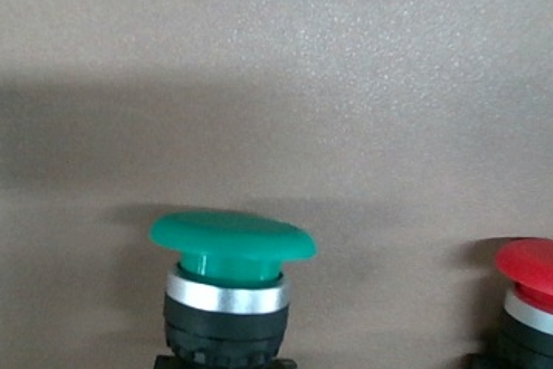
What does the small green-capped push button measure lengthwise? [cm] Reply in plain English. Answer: The longest measurement of the small green-capped push button is around 3.2 cm.
